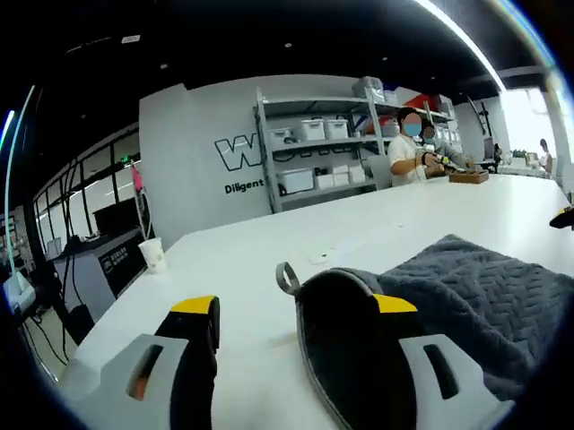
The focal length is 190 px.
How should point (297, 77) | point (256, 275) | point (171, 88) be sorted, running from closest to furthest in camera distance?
1. point (256, 275)
2. point (171, 88)
3. point (297, 77)

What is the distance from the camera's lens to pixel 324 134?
2.008 m

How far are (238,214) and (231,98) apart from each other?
66.00 inches

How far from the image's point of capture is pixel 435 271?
0.201m

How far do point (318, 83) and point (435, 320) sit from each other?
3305 mm

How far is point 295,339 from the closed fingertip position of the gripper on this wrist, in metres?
0.094

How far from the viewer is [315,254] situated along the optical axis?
1.252 feet

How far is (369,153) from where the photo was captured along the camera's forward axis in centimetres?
287.6

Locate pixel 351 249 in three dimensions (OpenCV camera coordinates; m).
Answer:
(0.123, 0.070, 0.368)

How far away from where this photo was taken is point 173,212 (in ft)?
7.036

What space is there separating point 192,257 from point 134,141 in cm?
321.3

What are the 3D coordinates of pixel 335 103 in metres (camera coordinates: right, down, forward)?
(0.608, -1.496, 2.187)

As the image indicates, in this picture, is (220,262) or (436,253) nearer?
(436,253)

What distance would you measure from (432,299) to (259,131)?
2.659 metres

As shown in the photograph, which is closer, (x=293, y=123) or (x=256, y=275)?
(x=256, y=275)

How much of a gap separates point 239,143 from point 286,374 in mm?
2614

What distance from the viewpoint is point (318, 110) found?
7.996ft

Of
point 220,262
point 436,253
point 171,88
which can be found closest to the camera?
point 436,253

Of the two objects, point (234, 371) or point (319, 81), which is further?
point (319, 81)

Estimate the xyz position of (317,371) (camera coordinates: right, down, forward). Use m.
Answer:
(0.023, 0.133, 0.119)

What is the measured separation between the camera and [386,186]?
1.521 m

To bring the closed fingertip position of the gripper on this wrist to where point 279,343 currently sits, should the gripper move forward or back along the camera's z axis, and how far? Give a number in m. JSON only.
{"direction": "forward", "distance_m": 0.043}

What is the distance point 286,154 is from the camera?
256.3 cm

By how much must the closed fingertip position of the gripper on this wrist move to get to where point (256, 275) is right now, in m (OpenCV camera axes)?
(-0.062, 0.063, 0.213)

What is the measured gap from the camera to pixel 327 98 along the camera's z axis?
6.620 feet

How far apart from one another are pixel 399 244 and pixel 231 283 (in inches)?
13.10

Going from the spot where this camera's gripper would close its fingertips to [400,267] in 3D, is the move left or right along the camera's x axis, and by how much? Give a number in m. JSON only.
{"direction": "right", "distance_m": 0.166}
